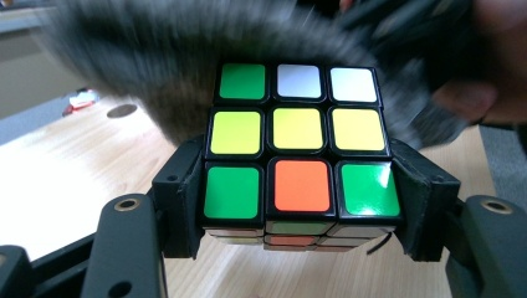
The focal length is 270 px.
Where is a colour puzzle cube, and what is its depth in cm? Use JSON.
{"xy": [298, 195], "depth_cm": 8.0}
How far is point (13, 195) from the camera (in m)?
0.29
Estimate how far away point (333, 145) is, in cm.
8.6
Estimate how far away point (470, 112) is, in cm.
15.0
